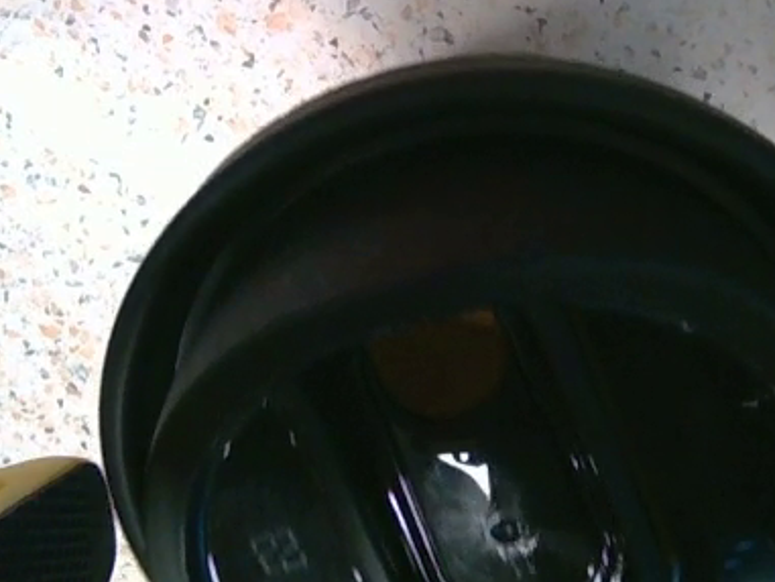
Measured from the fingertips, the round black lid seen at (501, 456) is 21 mm away.
